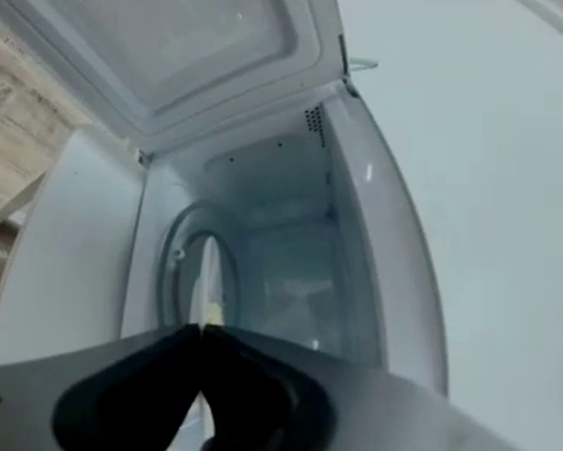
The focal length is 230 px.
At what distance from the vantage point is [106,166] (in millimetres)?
186

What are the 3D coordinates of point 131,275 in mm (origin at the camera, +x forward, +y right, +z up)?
(189, -143, -53)

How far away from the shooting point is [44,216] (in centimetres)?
11.8

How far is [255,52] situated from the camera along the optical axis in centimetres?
16.0

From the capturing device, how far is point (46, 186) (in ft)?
0.393

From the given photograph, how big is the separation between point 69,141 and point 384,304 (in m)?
0.280

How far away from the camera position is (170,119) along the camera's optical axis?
0.195 metres

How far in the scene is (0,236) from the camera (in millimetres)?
233

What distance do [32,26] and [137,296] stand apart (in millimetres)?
264

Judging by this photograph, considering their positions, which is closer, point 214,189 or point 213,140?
point 213,140

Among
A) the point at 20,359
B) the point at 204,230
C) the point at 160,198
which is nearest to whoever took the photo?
the point at 20,359

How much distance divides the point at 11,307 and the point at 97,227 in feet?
0.348

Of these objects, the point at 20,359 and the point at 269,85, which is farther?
the point at 269,85

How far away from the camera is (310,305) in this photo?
1.286 ft

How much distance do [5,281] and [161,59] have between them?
21.8 centimetres

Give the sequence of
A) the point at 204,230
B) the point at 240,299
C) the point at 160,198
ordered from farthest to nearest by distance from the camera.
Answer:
the point at 240,299 > the point at 204,230 > the point at 160,198

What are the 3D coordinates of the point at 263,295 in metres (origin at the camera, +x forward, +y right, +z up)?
(0.410, -0.029, -0.125)

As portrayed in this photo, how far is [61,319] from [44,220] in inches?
3.30

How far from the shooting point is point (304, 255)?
42.0cm

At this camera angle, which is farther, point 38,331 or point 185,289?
point 185,289

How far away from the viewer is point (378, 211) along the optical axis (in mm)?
154

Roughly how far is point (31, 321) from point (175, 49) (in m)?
0.247

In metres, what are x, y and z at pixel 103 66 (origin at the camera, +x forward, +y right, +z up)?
(0.131, -0.144, 0.142)
